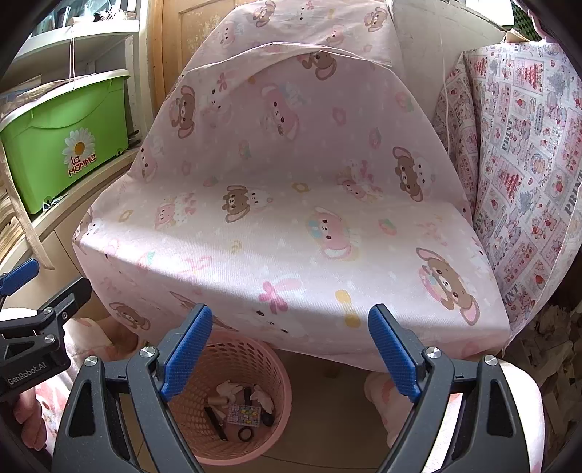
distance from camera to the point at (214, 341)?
0.373 m

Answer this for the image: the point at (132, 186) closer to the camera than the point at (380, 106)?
no

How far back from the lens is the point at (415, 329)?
0.144 m

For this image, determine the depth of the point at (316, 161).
0.306 m

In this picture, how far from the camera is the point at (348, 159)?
0.300 m

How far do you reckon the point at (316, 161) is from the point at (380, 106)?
0.129 m

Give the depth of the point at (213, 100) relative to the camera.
0.269 m

